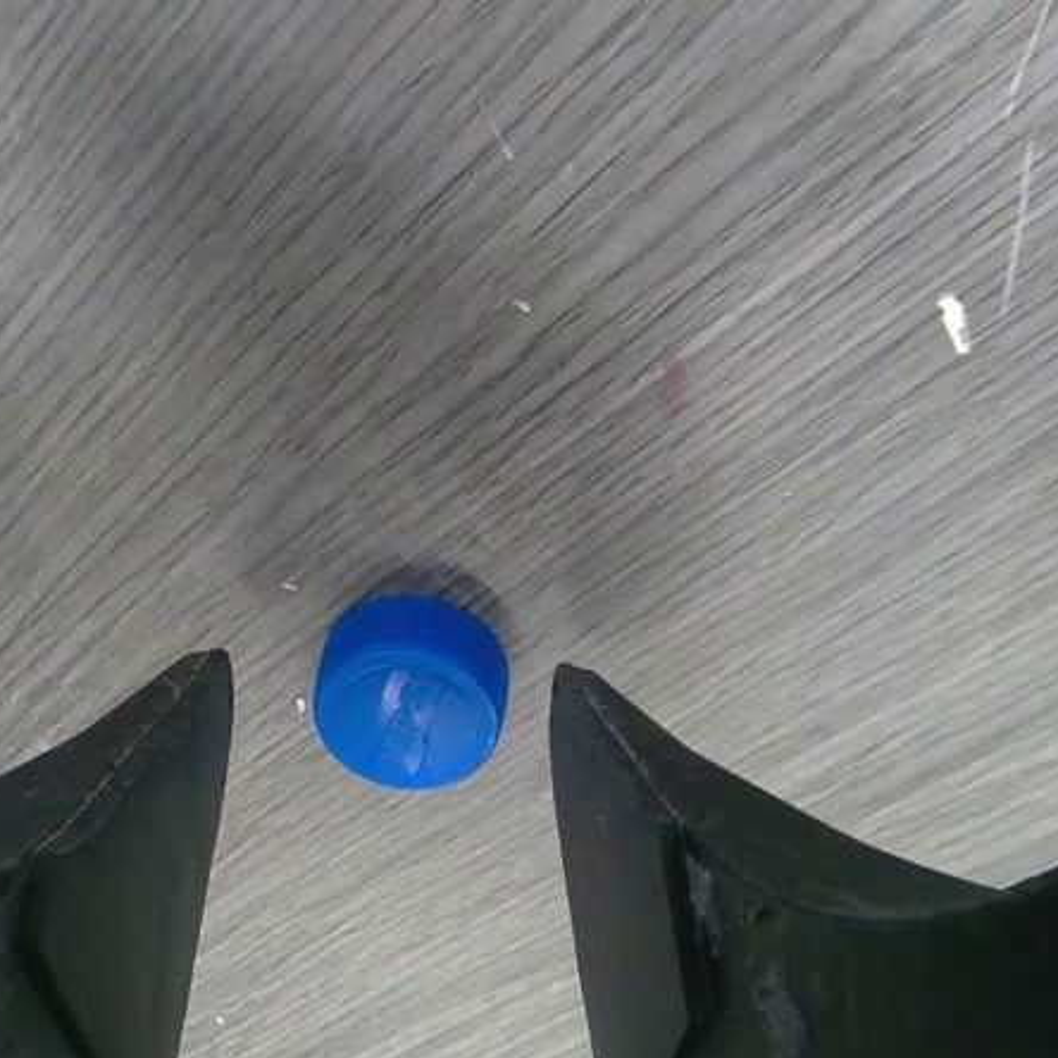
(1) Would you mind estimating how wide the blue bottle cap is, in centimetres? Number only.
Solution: 2.9
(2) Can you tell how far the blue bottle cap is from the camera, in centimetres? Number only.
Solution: 15.3
